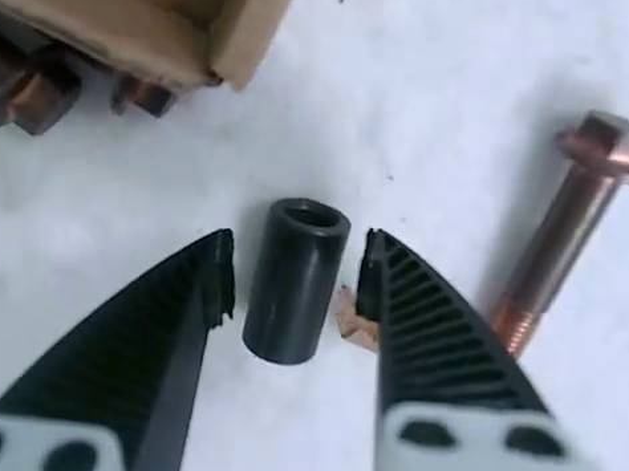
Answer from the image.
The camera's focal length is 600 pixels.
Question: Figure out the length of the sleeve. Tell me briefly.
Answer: 0.040 m end to end.

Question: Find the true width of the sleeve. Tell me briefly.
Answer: Looks like 0.019 m.

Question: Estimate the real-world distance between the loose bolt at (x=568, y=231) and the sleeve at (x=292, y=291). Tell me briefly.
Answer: Looks like 0.066 m.

